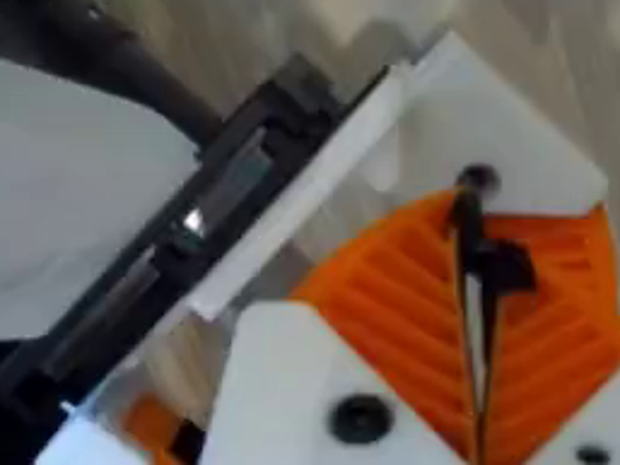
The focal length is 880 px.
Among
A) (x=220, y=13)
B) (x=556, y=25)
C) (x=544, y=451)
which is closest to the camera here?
(x=544, y=451)

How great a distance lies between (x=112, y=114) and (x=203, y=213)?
0.029 m

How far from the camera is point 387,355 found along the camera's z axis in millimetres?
156

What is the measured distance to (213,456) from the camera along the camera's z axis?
137 mm

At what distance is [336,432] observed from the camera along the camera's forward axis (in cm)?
13.8

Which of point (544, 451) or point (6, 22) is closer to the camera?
point (544, 451)

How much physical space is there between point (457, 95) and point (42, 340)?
0.112 m

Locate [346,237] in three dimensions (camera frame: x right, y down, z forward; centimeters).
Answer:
(1.7, 0.2, 40.4)

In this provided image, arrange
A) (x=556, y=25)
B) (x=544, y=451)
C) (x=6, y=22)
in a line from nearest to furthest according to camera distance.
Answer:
(x=544, y=451)
(x=6, y=22)
(x=556, y=25)

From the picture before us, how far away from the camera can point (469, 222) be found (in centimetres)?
17.9

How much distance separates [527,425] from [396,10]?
0.253 meters

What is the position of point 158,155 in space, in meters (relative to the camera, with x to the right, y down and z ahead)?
(-0.033, -0.017, 0.206)

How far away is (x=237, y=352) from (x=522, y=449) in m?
0.051

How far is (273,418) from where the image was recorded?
0.142m

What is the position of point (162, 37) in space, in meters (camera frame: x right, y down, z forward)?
(-0.062, -0.084, 0.393)

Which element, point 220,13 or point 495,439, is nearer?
point 495,439

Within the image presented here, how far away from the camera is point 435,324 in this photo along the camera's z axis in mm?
164

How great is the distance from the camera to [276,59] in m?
0.386

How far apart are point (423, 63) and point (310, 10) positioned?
18.6cm

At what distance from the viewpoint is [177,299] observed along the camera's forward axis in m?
0.217

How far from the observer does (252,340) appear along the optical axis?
0.516 feet

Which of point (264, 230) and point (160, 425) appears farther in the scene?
point (160, 425)

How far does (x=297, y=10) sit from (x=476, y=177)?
191 mm
